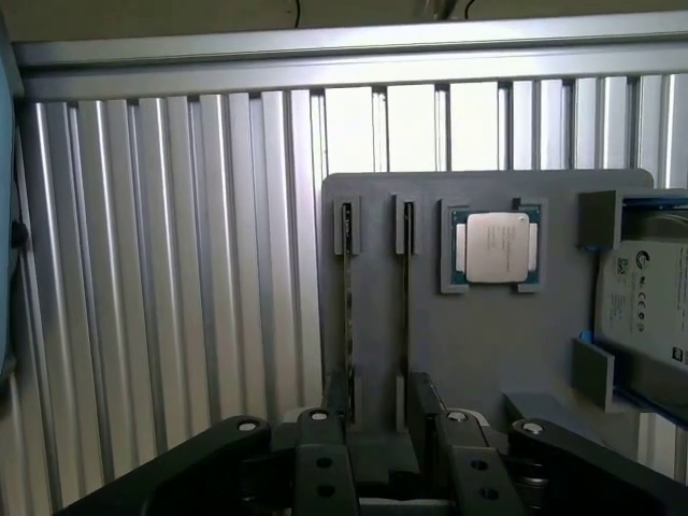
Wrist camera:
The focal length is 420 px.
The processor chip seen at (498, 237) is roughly 3.9 cm across.
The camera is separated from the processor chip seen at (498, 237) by 25.3 cm.
